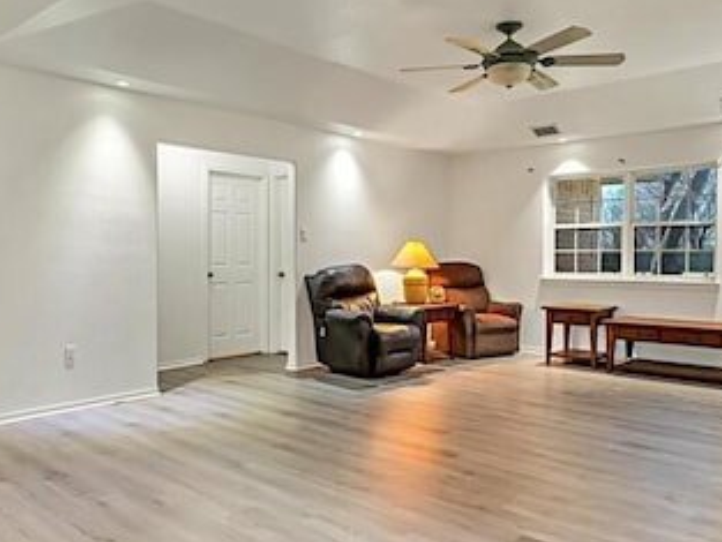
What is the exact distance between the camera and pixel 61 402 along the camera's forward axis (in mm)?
4900

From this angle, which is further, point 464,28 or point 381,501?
point 464,28

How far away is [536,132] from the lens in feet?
24.8

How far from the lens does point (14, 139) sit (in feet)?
15.2

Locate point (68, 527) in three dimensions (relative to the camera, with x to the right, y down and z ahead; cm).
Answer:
(-127, 111, 278)

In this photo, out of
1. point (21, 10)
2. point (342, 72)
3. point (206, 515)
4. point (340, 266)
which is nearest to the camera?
point (206, 515)

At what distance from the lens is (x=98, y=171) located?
5129mm

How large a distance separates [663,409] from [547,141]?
3.73 m

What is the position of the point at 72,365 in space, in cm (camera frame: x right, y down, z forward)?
(-220, 73, 497)

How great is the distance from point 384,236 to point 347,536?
210 inches

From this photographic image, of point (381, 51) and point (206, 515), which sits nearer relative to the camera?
point (206, 515)

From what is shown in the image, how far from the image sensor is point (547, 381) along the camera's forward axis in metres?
6.28

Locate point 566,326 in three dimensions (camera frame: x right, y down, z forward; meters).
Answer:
(2.23, 0.62, 7.40)

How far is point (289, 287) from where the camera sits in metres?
6.77

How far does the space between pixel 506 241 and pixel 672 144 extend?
6.85 ft

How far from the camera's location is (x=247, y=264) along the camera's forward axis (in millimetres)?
7991

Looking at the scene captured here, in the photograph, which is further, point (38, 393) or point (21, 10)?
point (38, 393)

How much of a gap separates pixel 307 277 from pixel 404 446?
118 inches

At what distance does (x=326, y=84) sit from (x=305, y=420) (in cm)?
296

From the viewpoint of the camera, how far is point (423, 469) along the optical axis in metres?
3.63

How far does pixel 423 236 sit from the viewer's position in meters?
8.44

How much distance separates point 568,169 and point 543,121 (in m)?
0.84

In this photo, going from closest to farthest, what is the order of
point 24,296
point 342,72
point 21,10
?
point 21,10, point 24,296, point 342,72
